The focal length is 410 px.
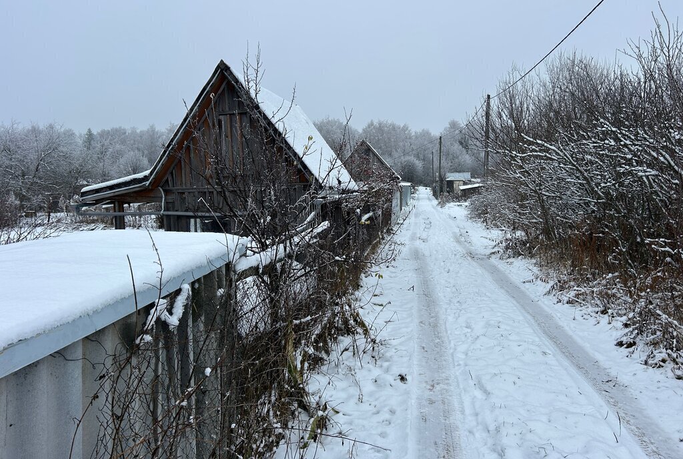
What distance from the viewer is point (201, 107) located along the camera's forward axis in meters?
9.85

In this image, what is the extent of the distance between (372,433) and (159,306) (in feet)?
8.51

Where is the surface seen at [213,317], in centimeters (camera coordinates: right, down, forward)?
(-84, 57, 270)

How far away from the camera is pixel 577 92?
37.3 ft

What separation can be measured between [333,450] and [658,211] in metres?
7.46

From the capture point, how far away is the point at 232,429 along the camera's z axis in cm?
281

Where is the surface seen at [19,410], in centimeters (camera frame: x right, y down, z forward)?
(-112, 63, 143)

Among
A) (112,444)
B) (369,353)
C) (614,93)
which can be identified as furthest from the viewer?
(614,93)

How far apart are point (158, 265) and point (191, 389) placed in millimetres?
716

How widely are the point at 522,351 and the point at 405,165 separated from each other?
75.8 metres

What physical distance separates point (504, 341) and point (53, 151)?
43.1 m

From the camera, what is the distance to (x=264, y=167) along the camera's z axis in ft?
17.1

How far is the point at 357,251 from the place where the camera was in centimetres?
876

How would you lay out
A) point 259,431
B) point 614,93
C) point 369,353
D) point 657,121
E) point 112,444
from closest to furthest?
point 112,444 < point 259,431 < point 369,353 < point 657,121 < point 614,93

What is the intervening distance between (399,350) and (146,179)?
8071mm

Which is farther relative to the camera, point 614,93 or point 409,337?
point 614,93

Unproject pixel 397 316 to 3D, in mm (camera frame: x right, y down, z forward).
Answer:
(971, 1500, 7109)

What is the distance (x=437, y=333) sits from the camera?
6.30m

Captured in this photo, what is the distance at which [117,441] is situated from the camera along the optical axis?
190cm

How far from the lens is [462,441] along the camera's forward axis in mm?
3678

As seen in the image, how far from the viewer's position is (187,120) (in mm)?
9531

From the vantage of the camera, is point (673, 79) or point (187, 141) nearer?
point (673, 79)

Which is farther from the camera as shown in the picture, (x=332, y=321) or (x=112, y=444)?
(x=332, y=321)
